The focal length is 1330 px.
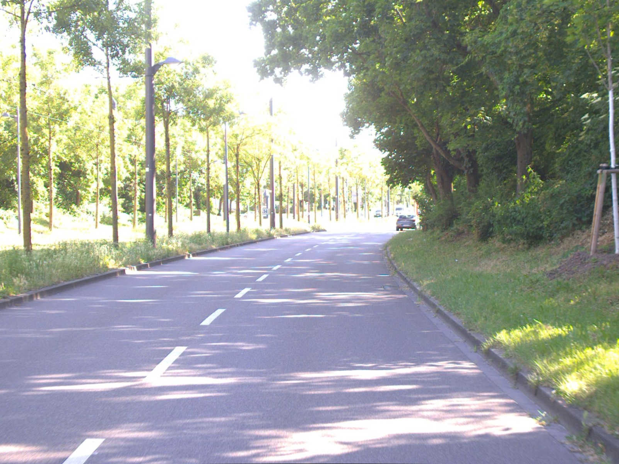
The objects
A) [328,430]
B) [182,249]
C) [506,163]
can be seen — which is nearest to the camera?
[328,430]

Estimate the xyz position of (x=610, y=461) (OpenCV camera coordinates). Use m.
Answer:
(1.84, 1.40, 8.14)

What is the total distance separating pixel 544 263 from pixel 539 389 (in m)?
12.2

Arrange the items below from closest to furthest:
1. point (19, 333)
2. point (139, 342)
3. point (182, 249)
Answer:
point (139, 342)
point (19, 333)
point (182, 249)

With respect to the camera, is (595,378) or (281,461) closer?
(281,461)

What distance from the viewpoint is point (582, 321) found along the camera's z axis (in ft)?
47.2

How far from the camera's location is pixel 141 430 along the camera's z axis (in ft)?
30.3

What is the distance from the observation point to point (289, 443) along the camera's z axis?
8.82 meters

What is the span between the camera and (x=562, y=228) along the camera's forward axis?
998 inches

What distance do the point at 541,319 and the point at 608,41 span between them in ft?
19.9

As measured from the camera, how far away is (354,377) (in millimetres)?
12367

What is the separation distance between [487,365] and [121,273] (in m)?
17.3

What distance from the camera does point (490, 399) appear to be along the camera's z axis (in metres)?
11.2

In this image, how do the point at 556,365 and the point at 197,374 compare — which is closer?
the point at 556,365

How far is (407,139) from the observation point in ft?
173

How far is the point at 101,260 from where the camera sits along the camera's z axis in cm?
2908

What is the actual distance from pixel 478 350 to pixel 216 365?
317 centimetres

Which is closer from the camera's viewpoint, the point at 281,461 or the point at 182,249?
the point at 281,461

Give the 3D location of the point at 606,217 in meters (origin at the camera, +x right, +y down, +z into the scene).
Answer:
(4.34, -0.21, 19.39)

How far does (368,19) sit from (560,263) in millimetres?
15198

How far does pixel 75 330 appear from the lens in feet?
55.7

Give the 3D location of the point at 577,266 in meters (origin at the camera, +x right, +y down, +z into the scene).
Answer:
(3.85, 0.50, 19.04)

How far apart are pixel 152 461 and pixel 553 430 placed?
9.73ft
